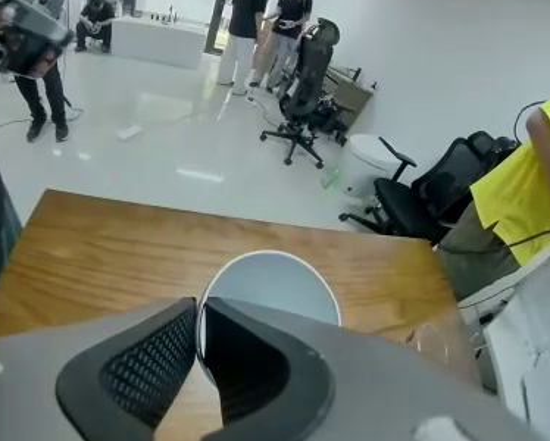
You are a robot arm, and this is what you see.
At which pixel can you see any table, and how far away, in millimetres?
<94, 255>, 238 mm
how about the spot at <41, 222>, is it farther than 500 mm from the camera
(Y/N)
N.
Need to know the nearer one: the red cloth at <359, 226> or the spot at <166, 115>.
Can't see any red cloth.
